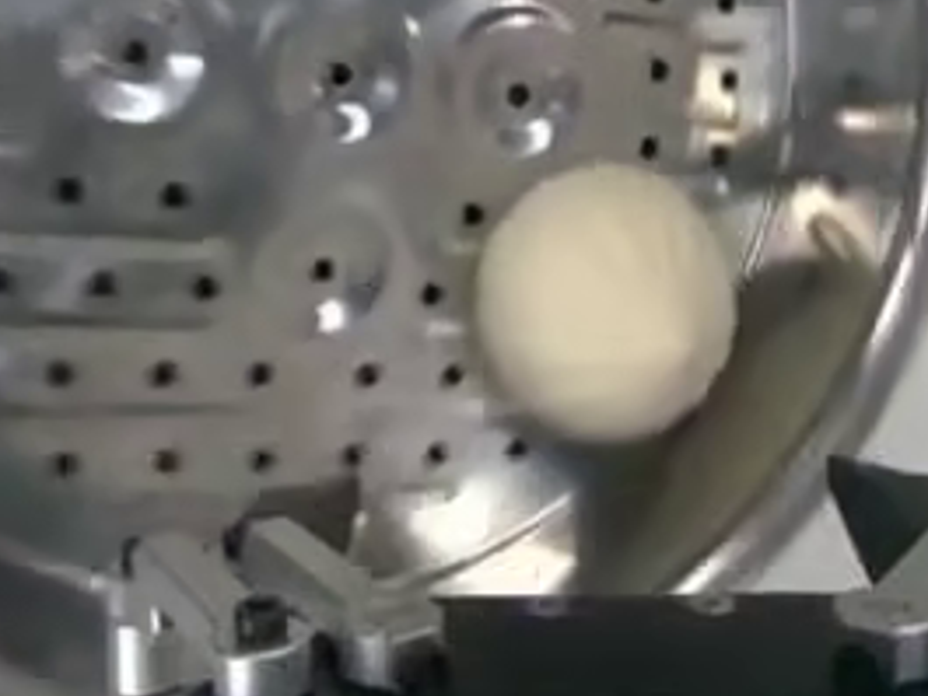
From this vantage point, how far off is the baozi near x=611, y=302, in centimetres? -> The depth is 29.4 cm.
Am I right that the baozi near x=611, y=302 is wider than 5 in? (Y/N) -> N.
